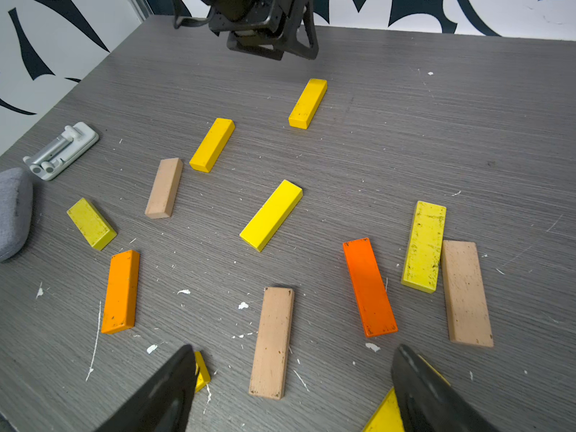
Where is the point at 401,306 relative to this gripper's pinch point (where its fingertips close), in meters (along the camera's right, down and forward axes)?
(0.106, 0.031, 0.135)

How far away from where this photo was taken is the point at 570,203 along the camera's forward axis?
0.237m

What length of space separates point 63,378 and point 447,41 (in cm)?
68.5

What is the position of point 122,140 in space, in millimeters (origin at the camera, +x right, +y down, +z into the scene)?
(-296, -126, 452)

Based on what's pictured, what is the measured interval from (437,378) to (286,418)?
0.191 m

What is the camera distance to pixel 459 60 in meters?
0.367

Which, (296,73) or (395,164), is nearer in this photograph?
(395,164)

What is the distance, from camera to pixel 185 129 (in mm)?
428

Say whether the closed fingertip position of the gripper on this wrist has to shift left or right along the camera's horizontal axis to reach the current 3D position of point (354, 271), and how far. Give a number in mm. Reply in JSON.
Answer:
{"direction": "right", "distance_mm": 62}

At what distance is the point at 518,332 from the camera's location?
7.87 inches

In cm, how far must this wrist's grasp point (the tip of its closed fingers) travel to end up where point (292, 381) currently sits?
15.8

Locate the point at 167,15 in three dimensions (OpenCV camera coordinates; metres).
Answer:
(-0.326, -0.508, 0.678)

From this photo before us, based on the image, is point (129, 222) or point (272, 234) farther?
point (129, 222)

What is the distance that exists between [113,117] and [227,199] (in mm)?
346

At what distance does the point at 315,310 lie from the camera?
0.808ft

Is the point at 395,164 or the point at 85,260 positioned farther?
the point at 85,260

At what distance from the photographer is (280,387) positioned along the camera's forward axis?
211 millimetres

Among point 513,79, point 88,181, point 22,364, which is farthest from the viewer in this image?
point 88,181

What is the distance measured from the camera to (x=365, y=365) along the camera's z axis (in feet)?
0.706

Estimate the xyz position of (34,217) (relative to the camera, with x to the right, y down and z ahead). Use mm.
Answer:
(-408, 3, 410)

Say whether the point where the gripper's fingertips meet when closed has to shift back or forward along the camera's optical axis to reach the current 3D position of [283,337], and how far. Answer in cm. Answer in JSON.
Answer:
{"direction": "forward", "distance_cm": 13.4}

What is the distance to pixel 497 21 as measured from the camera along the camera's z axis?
394mm

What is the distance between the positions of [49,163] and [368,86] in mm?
554

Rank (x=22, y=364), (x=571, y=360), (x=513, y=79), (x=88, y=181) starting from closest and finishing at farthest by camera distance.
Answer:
(x=571, y=360), (x=22, y=364), (x=513, y=79), (x=88, y=181)

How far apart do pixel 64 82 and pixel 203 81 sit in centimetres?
41.0

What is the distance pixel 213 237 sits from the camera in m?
0.315

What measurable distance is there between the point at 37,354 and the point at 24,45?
0.627 metres
